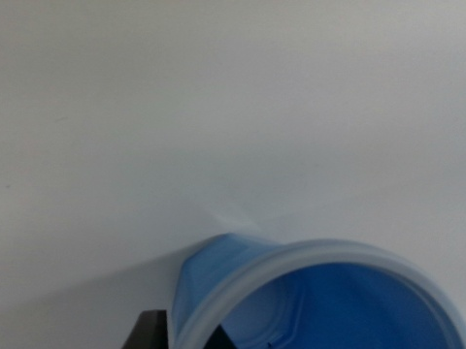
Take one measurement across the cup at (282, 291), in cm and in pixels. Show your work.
Physical size ~ 9.9 cm
Opposite edges: (176, 291), (441, 291)
Size in pixels = 441 - 176 = 265 px
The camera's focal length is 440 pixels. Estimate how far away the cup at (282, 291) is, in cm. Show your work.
Depth = focal length * physical size / size in pixels = 440 * 9.9 / 265 = 16.4 cm
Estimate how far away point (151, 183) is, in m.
0.145
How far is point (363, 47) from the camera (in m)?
0.148
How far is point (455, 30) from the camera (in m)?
0.152
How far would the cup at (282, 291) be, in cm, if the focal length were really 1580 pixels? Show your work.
Depth = focal length * physical size / size in pixels = 1580 * 9.9 / 265 = 59.0 cm
